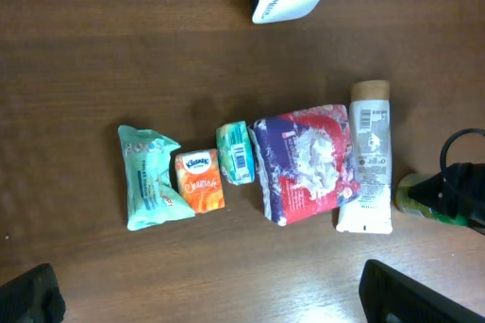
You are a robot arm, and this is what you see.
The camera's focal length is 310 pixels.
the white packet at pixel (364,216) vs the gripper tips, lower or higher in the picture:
higher
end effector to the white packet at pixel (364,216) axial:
290 mm
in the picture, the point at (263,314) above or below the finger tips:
below
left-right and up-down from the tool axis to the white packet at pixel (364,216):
218 mm right and 177 mm down
